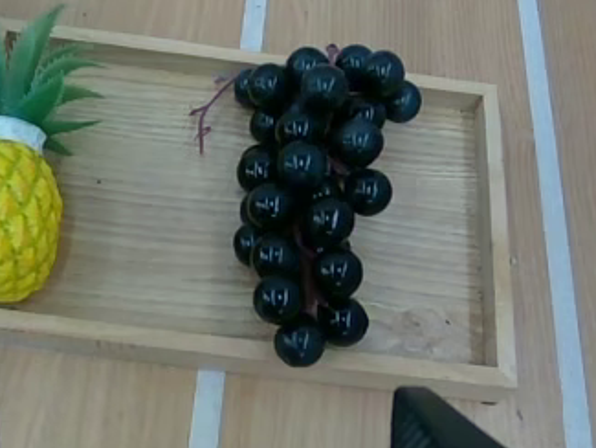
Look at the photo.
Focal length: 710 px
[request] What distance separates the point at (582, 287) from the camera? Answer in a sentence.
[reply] Looking through the camera, the point at (582, 287) is about 14.0 inches away.
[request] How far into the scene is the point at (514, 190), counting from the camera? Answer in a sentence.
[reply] The range from the camera to the point at (514, 190) is 14.7 inches.
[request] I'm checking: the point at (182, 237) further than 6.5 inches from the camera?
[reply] Yes
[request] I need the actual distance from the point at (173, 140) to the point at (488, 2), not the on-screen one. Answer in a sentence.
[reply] As the crow flies, the point at (173, 140) to the point at (488, 2) is 8.5 inches.
